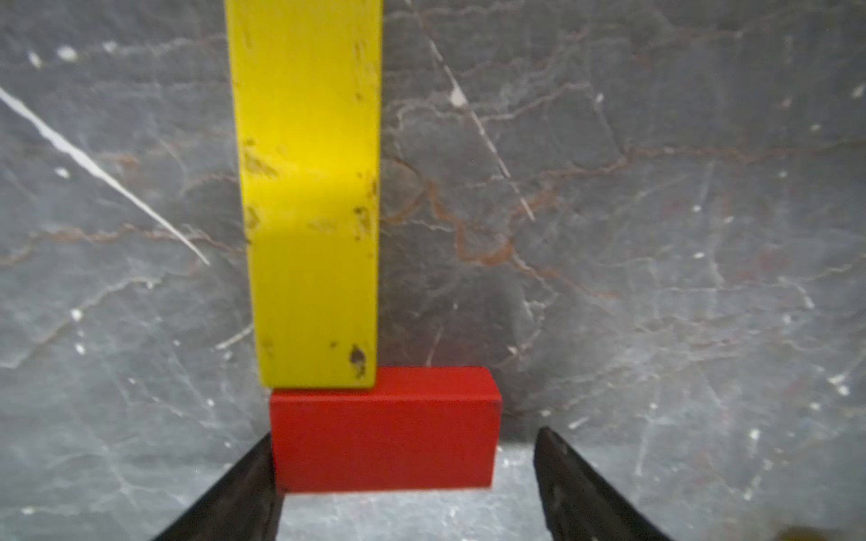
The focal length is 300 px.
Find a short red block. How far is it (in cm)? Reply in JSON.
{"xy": [384, 431], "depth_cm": 7.6}
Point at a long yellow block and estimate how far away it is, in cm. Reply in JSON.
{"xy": [309, 187], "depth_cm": 6.1}
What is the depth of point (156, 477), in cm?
9.3
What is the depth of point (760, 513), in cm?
11.5
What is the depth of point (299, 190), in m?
0.061
